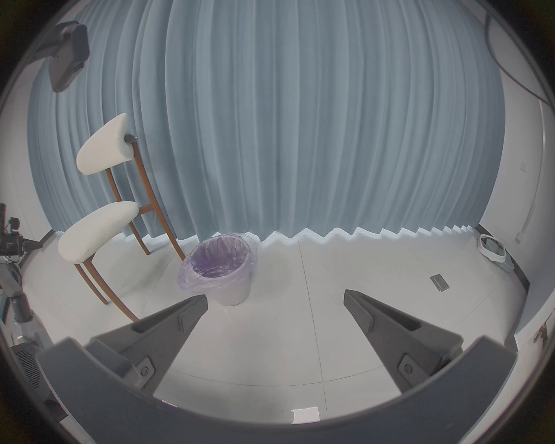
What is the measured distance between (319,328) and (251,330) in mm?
264

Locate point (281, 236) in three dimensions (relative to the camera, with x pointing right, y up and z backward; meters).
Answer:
(0.039, -0.087, -0.983)

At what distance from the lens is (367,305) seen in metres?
0.07

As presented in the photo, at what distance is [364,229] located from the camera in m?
0.96

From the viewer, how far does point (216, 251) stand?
621mm

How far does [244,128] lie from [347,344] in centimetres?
100.7

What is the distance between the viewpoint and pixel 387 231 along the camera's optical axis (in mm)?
976

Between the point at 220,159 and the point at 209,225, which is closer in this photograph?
the point at 220,159

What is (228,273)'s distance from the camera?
1.493ft

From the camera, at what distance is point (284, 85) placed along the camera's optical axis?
509 millimetres

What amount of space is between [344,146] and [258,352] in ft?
3.05

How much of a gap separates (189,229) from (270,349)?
84.6 cm

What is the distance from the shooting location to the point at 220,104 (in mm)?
542

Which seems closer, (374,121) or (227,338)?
(227,338)

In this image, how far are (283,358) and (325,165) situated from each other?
0.86 meters

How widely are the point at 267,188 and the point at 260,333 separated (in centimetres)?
66.6

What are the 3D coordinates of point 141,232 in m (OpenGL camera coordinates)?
(-0.994, -0.065, -0.873)

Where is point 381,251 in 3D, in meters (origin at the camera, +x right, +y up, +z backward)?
(0.670, -0.180, -0.815)

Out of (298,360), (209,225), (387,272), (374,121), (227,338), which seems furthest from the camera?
(209,225)

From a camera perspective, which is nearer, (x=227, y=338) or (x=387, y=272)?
(x=227, y=338)

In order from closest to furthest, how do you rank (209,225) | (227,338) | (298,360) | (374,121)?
(298,360) → (227,338) → (374,121) → (209,225)

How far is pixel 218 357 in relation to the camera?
403mm

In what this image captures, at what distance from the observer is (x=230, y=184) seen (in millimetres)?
759
